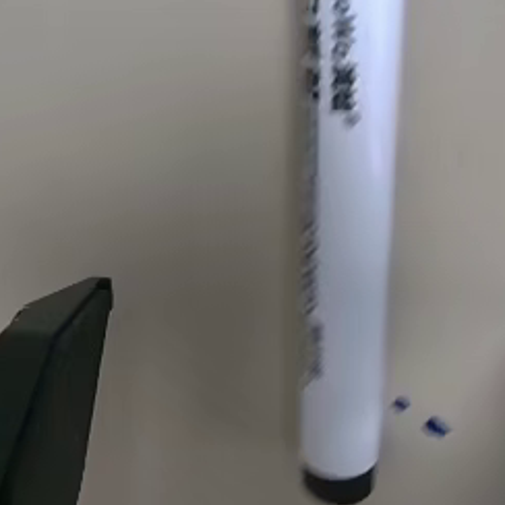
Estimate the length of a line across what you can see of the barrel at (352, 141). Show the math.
Real size ≈ 1.4 cm
Edge pixels: (301, 139), (396, 143)
Size in the image = √((396 − 301)² + (143 − 139)²) = 95 px
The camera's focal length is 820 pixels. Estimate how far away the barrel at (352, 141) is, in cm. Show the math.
Distance from the camera = focal length × real size ÷ size in the image = 820 × 1.4 ÷ 95 = 12.1 cm
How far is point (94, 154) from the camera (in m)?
0.147
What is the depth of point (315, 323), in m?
0.136
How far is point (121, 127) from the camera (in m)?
0.143
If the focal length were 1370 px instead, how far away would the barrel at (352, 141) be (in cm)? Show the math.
Distance from the camera = focal length × real size ÷ size in the image = 1370 × 1.4 ÷ 95 = 20.2 cm
